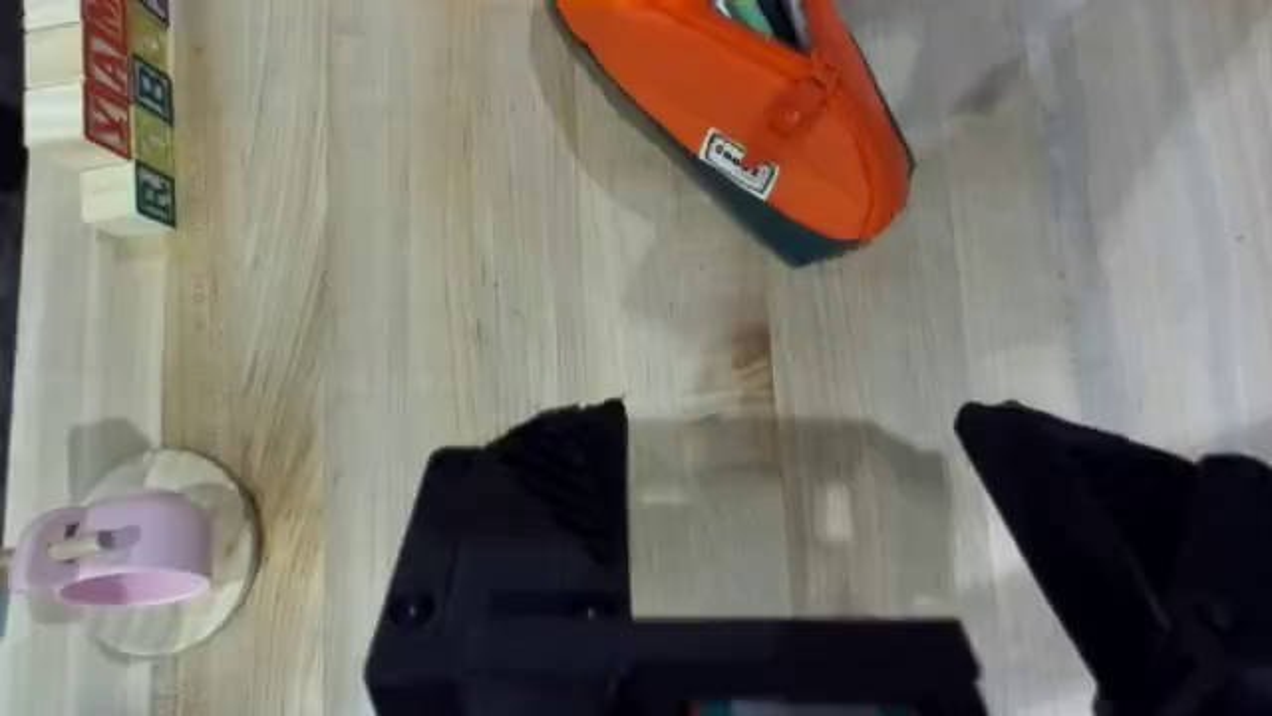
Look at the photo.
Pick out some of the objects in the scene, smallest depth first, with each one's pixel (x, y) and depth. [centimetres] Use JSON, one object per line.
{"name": "pink mug", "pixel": [158, 551], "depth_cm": 28.9}
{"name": "orange pencil case", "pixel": [805, 148], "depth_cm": 29.3}
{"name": "wooden letter block", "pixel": [84, 126], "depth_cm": 34.3}
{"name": "round wooden coaster", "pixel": [132, 631], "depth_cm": 35.9}
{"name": "wooden letter block", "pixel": [106, 52], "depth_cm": 36.1}
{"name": "wooden letter block", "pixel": [124, 199], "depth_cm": 36.7}
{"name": "wooden letter block", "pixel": [152, 138], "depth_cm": 38.4}
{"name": "wooden letter block", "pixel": [152, 86], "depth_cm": 39.0}
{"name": "wooden letter block", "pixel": [146, 34], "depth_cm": 39.3}

